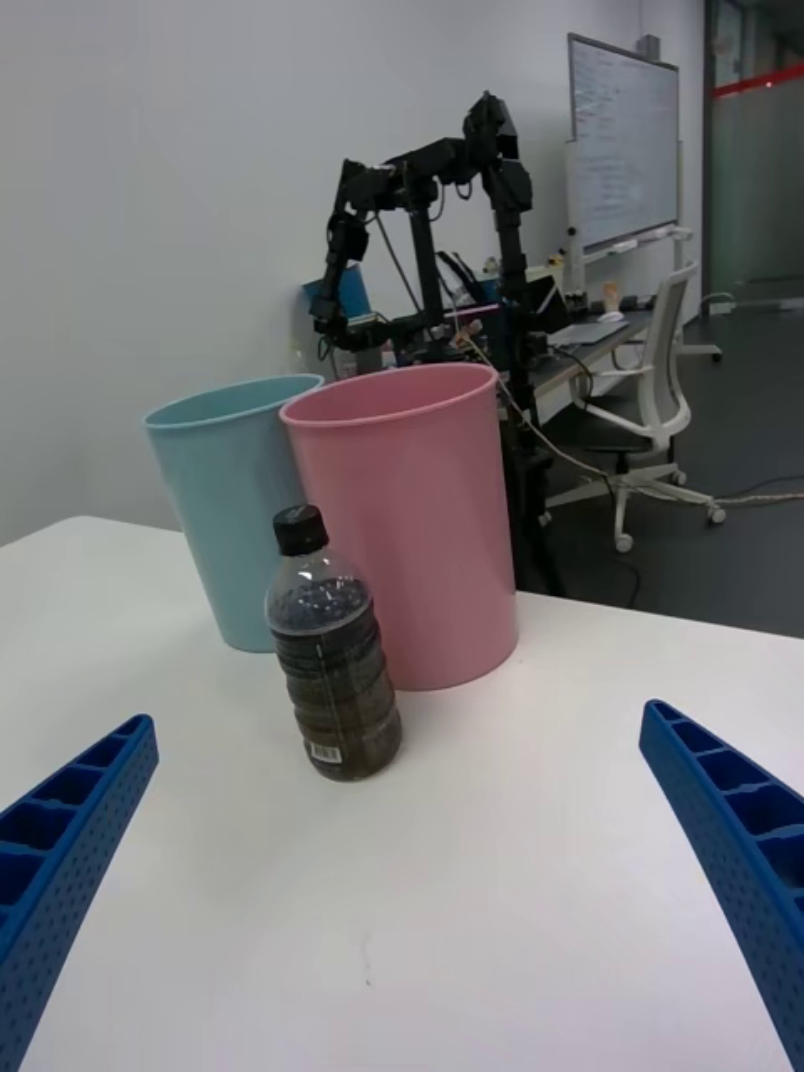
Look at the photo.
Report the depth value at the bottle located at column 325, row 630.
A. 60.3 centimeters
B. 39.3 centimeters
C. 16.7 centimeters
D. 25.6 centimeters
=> B
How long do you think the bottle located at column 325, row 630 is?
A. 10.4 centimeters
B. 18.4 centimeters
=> B
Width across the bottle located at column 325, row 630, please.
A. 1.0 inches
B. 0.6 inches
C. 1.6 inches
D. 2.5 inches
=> D
